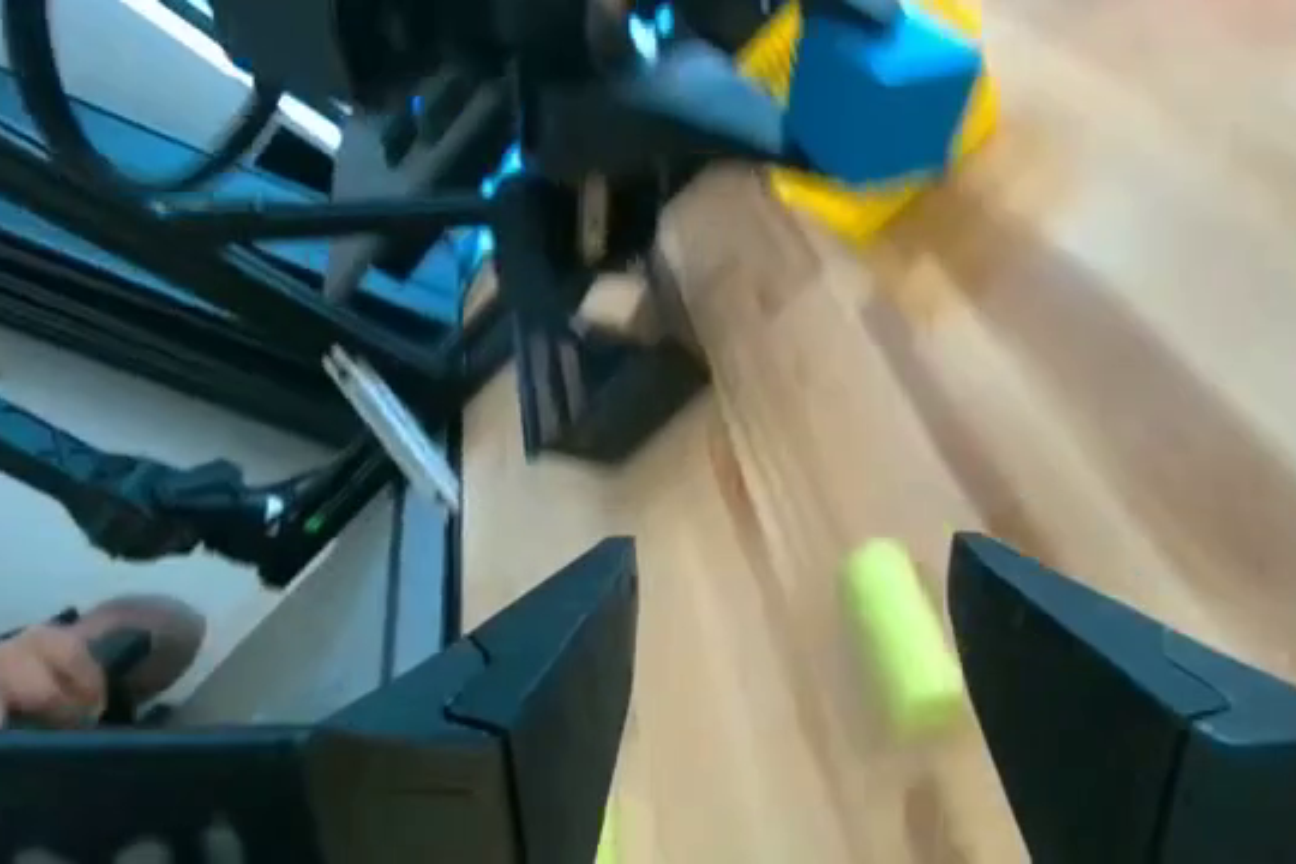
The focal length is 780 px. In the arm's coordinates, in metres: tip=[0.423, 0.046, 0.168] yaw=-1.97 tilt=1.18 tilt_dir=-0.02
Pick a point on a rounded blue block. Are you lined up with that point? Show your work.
Rounded blue block: at (882, 80)
Where the gripper would land if lowered straight down: (1193, 801)
Offset right in the picture ≈ 0.026 m, after correcting for the viewing angle (in raw pixels, the point is left of the landing spot)
Offset up in the picture ≈ 0.105 m
Picture right, in the arm's axes = (cos(yaw), sin(yaw)) = (cos(-1.97), sin(-1.97)) = (-0.389, -0.921)
Picture up, in the arm's axes = (-sin(yaw), cos(yaw)) = (0.921, -0.389)
Move = offset right × picture right + offset up × picture up = 0.026 × (-0.389, -0.921) + 0.105 × (0.921, -0.389) = (0.087, -0.065) m
Goal = tip + move = (0.423, 0.046) + (0.087, -0.065) = (0.510, -0.019) m
Length of the move = √(0.087² + (-0.065)²) = 0.109 m
Lined up (within 0.02 m)? 0.109 ≥ 0.02, so no
